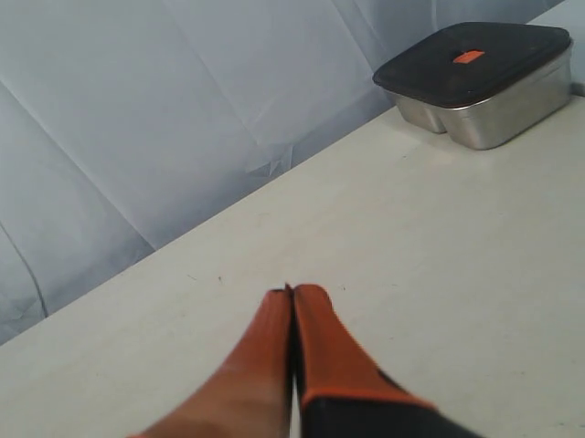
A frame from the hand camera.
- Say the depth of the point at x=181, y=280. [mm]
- 567 millimeters
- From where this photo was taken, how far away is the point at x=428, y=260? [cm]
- 39.3 centimeters
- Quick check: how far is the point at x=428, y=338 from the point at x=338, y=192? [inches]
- 10.1 inches
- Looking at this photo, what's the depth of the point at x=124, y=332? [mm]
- 530 millimeters
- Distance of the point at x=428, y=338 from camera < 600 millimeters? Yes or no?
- yes
